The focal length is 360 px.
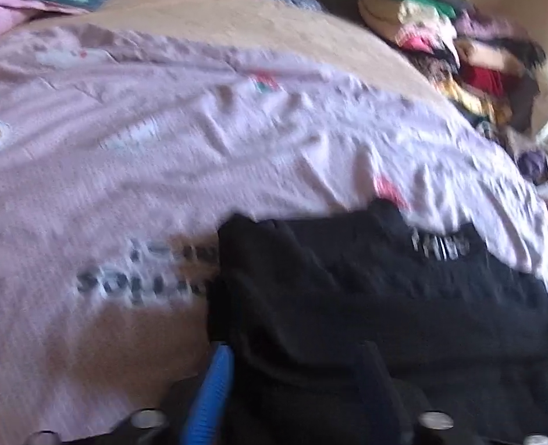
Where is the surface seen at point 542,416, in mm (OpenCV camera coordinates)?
(200, 137, 180)

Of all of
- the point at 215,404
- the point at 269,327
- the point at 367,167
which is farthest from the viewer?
the point at 367,167

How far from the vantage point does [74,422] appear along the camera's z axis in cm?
14.4

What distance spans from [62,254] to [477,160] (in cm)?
72.4

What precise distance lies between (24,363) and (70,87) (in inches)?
12.98

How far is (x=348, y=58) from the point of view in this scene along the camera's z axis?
941 millimetres

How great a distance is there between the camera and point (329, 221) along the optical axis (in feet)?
1.01

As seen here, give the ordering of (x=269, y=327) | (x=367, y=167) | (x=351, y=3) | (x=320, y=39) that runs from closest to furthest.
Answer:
1. (x=269, y=327)
2. (x=367, y=167)
3. (x=320, y=39)
4. (x=351, y=3)

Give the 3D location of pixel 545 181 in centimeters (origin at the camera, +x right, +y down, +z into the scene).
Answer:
(129.6, -24.3, 135.8)

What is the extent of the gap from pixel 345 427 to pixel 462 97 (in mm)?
1831

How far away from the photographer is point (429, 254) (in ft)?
1.07

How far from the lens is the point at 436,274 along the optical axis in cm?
31.0

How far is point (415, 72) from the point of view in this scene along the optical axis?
1.16m

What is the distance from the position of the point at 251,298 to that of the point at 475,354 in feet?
0.55

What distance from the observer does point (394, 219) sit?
13.12 inches

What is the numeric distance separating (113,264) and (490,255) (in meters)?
0.40

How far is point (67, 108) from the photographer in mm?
329

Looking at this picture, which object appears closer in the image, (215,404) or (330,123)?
(215,404)

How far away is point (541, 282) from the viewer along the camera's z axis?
1.225ft

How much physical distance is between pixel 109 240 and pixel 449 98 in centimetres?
176.3

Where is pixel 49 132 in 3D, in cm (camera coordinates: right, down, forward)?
(-21.7, -9.3, 29.2)

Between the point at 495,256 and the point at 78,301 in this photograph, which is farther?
the point at 495,256

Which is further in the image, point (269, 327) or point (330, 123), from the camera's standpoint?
point (330, 123)
